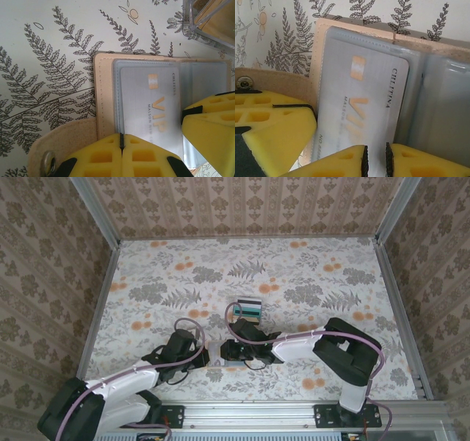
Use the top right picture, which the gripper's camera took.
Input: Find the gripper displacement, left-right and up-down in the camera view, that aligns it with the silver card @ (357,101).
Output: Left by 0.4 inches and up by 0.6 inches
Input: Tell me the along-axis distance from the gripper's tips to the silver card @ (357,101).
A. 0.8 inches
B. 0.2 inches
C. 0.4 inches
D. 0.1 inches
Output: A
